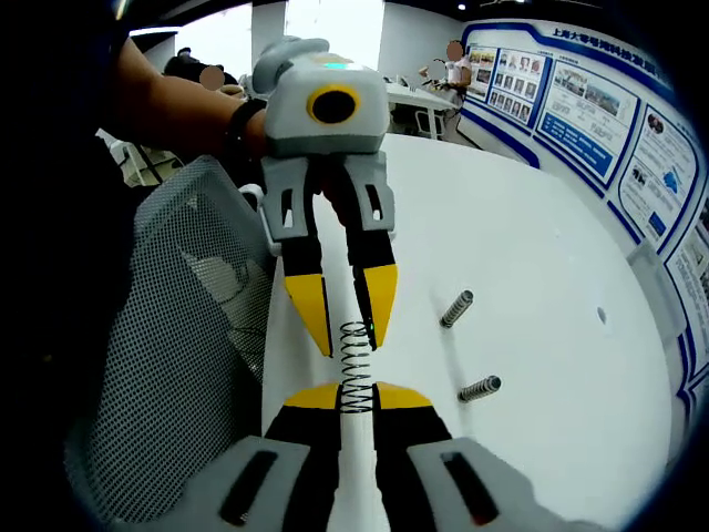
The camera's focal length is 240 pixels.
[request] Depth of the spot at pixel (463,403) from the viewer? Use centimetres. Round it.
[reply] 19 cm
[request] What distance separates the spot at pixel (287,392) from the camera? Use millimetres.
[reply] 190 mm
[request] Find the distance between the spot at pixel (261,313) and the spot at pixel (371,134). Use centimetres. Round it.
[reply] 23 cm
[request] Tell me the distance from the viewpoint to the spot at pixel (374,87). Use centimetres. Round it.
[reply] 9 cm
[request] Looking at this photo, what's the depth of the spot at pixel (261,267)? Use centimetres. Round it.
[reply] 29 cm
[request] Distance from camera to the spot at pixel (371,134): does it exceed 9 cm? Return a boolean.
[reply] true
